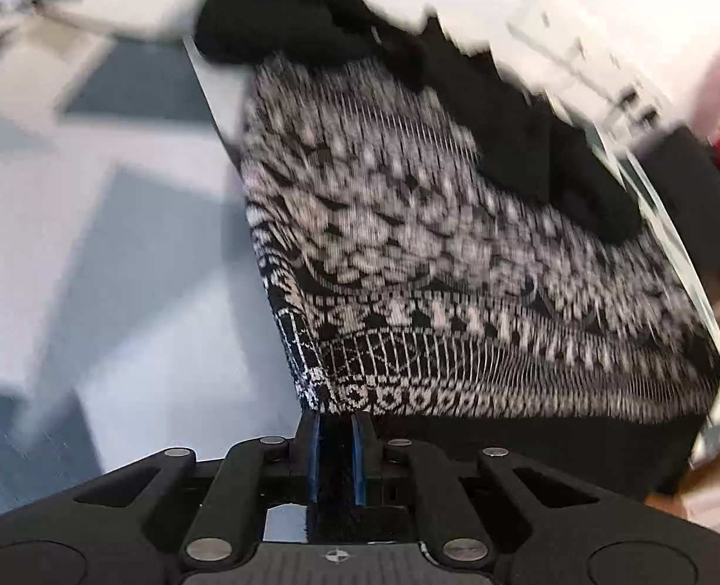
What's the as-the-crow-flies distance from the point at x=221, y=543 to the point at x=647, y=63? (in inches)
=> It comes to 35.9 in.
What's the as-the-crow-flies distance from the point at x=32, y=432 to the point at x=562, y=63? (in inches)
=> It comes to 32.1 in.
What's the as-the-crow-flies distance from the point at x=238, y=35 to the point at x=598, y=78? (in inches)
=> It comes to 25.5 in.
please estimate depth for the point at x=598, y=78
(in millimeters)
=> Somewhere near 640 mm.
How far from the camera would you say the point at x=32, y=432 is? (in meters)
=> Close to 0.141 m.
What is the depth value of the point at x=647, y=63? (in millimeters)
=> Approximately 603 mm.
